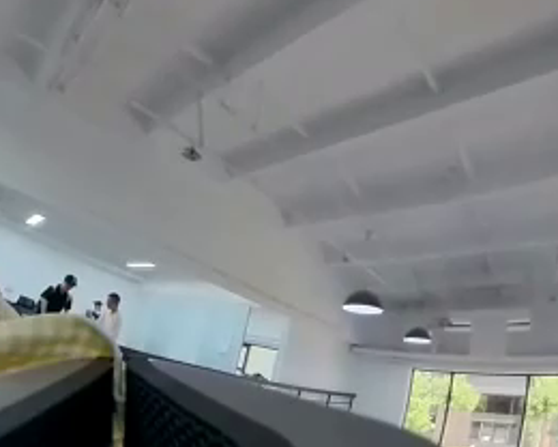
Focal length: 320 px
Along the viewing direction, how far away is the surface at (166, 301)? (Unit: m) Roughly 6.040 meters.
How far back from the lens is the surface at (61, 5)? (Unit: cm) Roughly 205.0 centimeters.
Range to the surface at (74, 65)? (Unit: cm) Looks like 252.3 centimeters.
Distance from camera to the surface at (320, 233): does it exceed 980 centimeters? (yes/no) no
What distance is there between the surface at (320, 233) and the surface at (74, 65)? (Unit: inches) I get 187.2 inches.
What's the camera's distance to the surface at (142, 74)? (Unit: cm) It's about 310.9 centimeters away.
